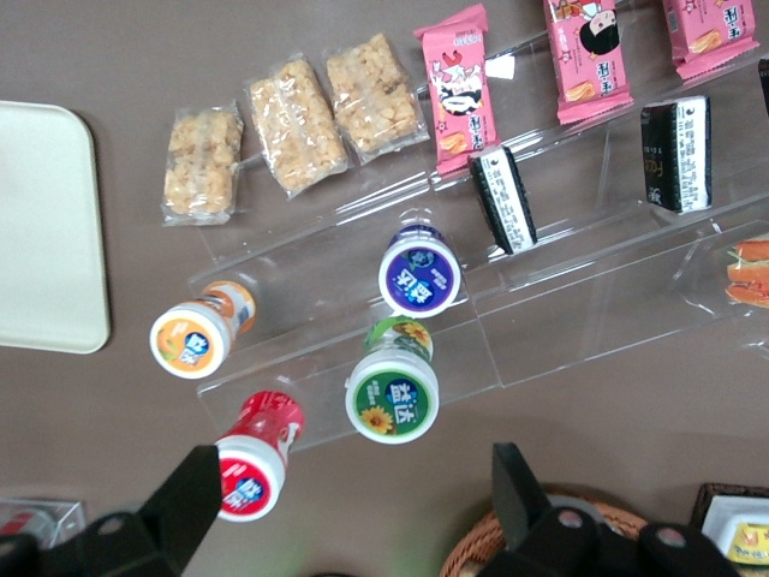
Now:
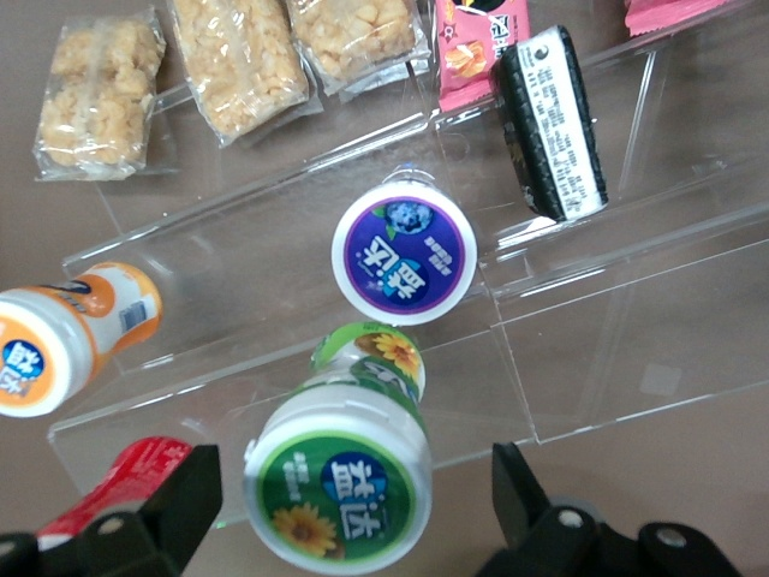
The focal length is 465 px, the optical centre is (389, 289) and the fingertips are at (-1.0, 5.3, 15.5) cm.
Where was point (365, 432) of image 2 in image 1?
[406, 369]
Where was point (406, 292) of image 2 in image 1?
[421, 299]
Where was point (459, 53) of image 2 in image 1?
[449, 139]
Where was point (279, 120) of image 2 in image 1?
[325, 177]
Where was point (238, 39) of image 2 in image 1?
[299, 126]
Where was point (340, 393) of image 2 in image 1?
[392, 352]
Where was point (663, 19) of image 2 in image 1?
[581, 114]
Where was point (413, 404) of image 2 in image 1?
[428, 360]
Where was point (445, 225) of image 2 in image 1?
[442, 262]
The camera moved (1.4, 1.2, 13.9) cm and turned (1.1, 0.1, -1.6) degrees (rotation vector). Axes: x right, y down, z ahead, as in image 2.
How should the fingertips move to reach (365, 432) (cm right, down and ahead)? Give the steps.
Same point in image 1: (406, 369)
Lens distortion: small
Corrected for the turn = (406, 369) rotated by (-1.1, -0.1, 1.6) degrees = (403, 379)
Shift in y = 379 - 432 = -53 px
Pixels from centre = 379 - 289 = 90 px
Depth = (focal length * move down - pixels from centre * move ahead) / shift = (465 * 1.2 - 90 * 13.9) / (-53) = (558 - 1251) / (-53) = -693 / (-53) = 13.1 cm
Right of the camera = (x - centre x) * depth / focal length = (365 - 389) * 13.1 / 465 = -0.7 cm
Down from the camera = (y - centre y) * depth / focal length = (432 - 289) * 13.1 / 465 = 4.0 cm
From the fingertips = (right, down, depth) - fingertips = (-0.7, 4.0, 13.1) - (-1.0, 5.3, 15.5) = (0.3, -1.3, -2.4) cm
Is that point where the fingertips would close? maybe
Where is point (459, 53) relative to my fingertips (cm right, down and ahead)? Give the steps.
Same point in image 1: (449, 139)
Lens distortion: small
Corrected for the turn = (449, 139) rotated by (-1.1, -0.1, 1.6) degrees = (452, 151)
Shift in y = 151 - 53 = 98 px
Pixels from centre = 151 - 289 = -138 px
Depth = (focal length * move down - pixels from centre * move ahead) / shift = (465 * 1.2 - (-138) * 13.9) / 98 = (558 - (-1918.2)) / 98 = 2476.2 / 98 = 25.3 cm
Right of the camera ~ 3.8 cm
Down from the camera ~ -13.0 cm
From the fingertips = (right, down, depth) - fingertips = (3.8, -13.0, 25.3) - (-1.0, 5.3, 15.5) = (4.8, -18.3, 9.8) cm
Is that point where the fingertips would close? no
